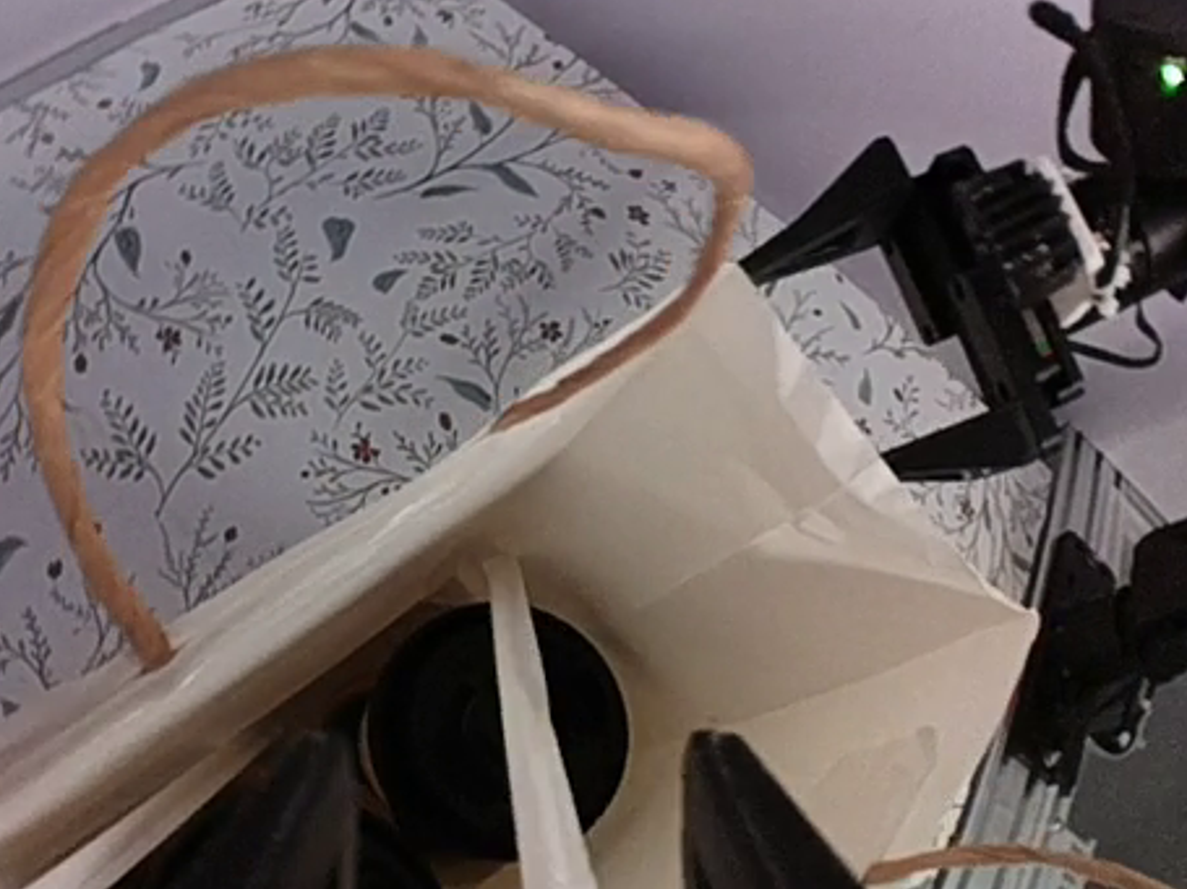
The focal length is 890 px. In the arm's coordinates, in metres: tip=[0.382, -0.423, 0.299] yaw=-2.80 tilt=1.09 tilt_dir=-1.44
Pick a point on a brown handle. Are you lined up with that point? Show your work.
Brown handle: pixel (126, 608)
Where the gripper would land if lowered straight down: (264, 822)
Error right in the picture ≈ -0.048 m
Error up in the picture ≈ 0.019 m
Picture right, in the arm's axes = (cos(yaw), sin(yaw)) = (cos(-2.80), sin(-2.80)) = (-0.942, -0.335)
Picture up, in the arm's axes = (-sin(yaw), cos(yaw)) = (0.335, -0.942)
Move = error right × picture right + error up × picture up = -0.048 × (-0.942, -0.335) + 0.019 × (0.335, -0.942) = (0.052, -0.002) m
Target = tip + move = (0.382, -0.423) + (0.052, -0.002) = (0.434, -0.425) m
Distance to move = √(0.052² + (-0.002)²) = 0.052 m
Lined up (within 0.02 m)? 0.052 ≥ 0.02, so no
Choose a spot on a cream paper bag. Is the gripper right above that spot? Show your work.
Cream paper bag: pixel (684, 494)
Where the gripper would land if lowered straight down: (264, 822)
Error right in the picture ≈ 0.080 m
Error up in the picture ≈ 0.083 m
Picture right, in the arm's axes = (cos(yaw), sin(yaw)) = (cos(-2.80), sin(-2.80)) = (-0.942, -0.335)
Picture up, in the arm's axes = (-sin(yaw), cos(yaw)) = (0.335, -0.942)
Move = error right × picture right + error up × picture up = 0.080 × (-0.942, -0.335) + 0.083 × (0.335, -0.942) = (-0.048, -0.105) m
Target = tip + move = (0.382, -0.423) + (-0.048, -0.105) = (0.334, -0.528) m
Distance to move = √((-0.048)² + (-0.105)²) = 0.115 m
Lined up (within 0.02 m)? 0.115 ≥ 0.02, so no
